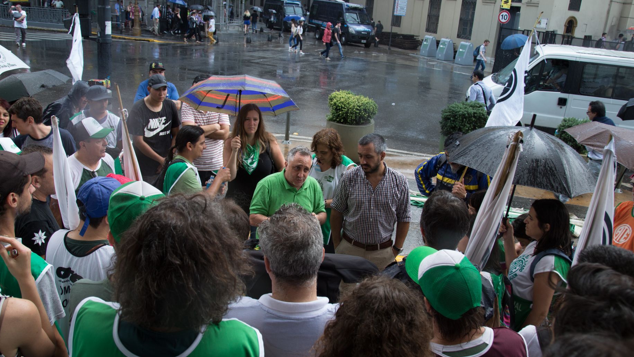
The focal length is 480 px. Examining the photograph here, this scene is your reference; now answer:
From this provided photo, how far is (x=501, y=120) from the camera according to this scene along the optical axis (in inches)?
216

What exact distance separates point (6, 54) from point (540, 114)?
34.7 feet

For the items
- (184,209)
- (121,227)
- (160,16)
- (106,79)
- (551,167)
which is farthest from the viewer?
(160,16)

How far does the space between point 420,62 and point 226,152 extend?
76.8 feet

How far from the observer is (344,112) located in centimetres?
858

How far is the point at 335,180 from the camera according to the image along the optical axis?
189 inches

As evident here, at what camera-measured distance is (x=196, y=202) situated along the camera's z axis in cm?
188

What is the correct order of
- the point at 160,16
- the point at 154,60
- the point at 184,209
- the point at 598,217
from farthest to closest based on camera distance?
the point at 160,16, the point at 154,60, the point at 598,217, the point at 184,209

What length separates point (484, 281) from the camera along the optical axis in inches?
104

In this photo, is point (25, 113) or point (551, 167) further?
point (25, 113)

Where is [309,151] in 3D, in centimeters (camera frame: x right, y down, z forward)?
(-7, -24, 423)

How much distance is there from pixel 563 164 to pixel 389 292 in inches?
100.0

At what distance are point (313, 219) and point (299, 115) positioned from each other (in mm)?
10383

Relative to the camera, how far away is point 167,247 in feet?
5.55

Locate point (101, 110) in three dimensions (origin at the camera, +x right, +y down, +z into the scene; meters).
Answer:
(-2.53, -0.80, 5.62)

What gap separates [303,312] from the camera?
2262 millimetres

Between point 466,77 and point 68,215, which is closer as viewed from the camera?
point 68,215

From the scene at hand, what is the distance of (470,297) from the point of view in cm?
214

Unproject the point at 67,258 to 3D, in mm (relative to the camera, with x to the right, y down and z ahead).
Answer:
(-1362, 436, 2609)

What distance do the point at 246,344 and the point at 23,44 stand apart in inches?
914

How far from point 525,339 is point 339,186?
2246mm

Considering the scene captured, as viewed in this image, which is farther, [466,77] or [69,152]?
[466,77]

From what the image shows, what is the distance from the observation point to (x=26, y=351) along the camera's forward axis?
2057 mm
